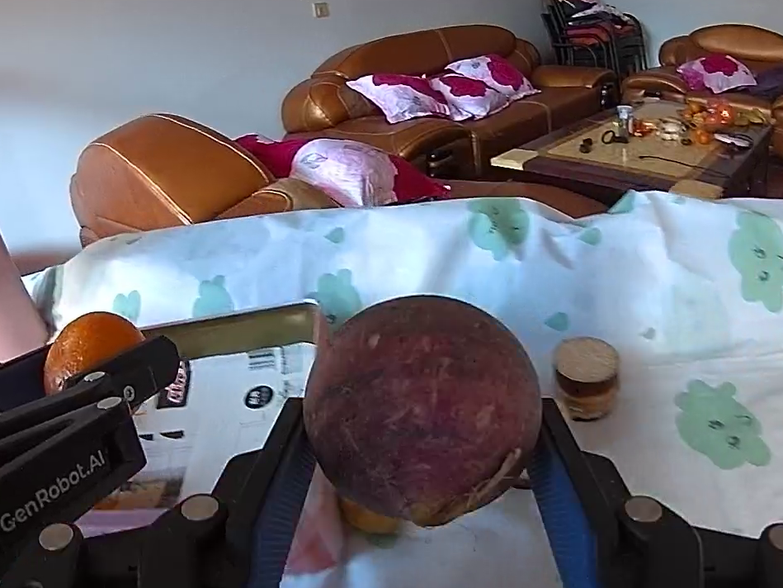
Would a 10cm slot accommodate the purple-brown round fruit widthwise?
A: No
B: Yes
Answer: B
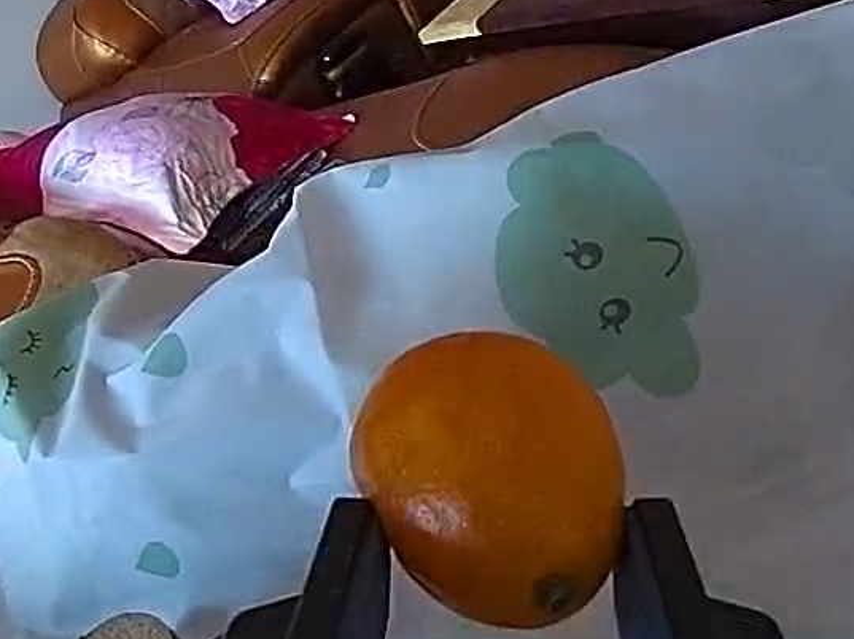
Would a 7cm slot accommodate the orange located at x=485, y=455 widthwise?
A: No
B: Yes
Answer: B
